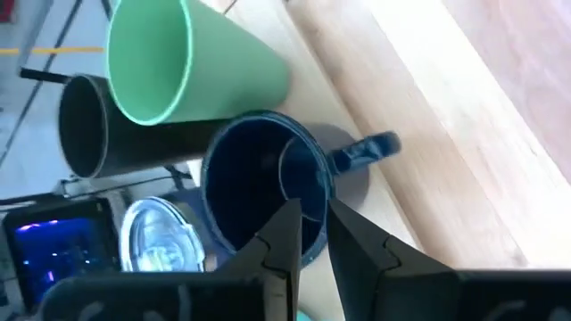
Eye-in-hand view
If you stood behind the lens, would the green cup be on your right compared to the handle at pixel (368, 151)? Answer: No.
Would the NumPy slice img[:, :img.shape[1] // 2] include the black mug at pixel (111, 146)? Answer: Yes.
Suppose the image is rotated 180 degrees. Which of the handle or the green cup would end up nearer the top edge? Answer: The handle.
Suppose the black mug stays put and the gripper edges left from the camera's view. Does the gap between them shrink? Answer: Yes.
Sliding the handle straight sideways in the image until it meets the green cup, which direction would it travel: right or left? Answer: Left.
